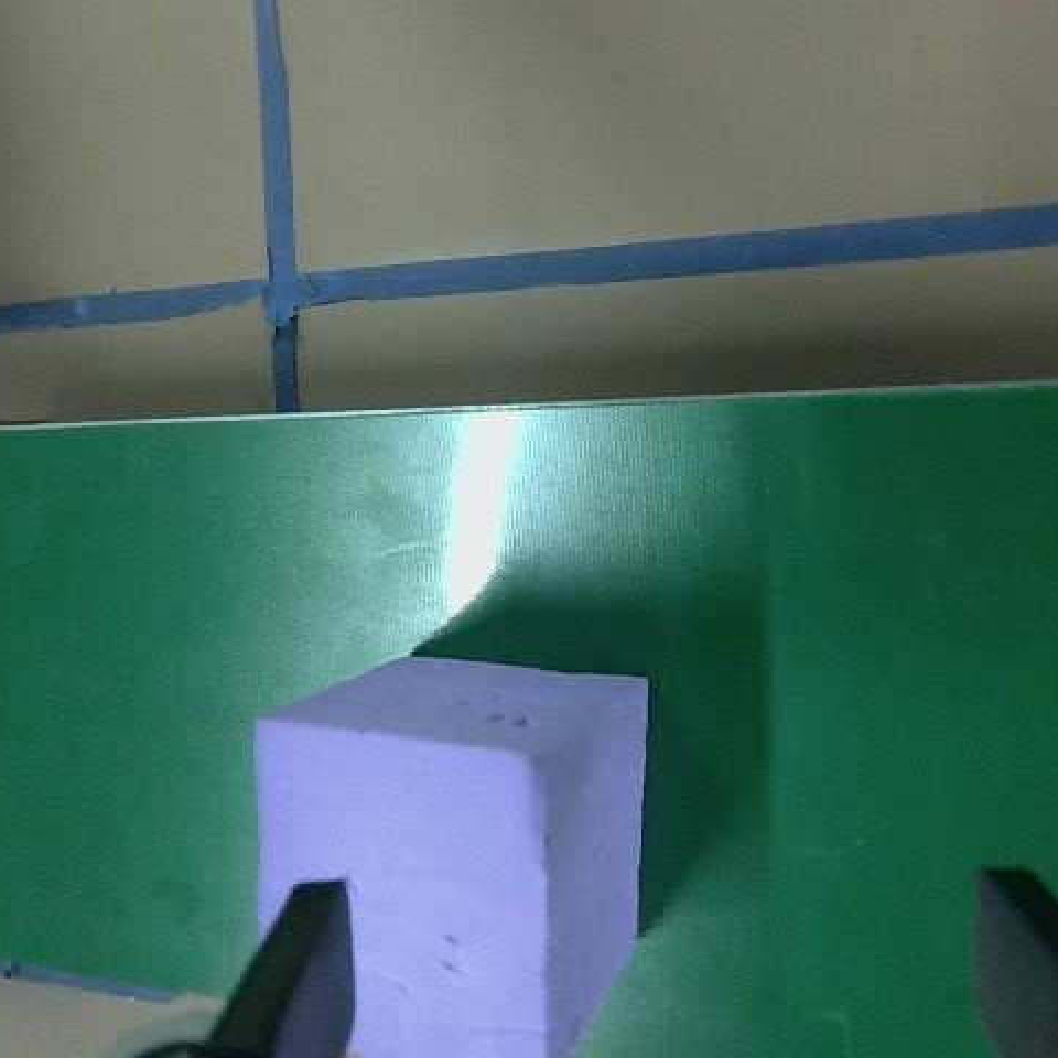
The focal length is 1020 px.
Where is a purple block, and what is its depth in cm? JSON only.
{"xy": [470, 792], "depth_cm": 18.5}
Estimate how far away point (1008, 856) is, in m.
0.199
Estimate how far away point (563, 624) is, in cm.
22.4
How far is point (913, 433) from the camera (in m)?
0.198
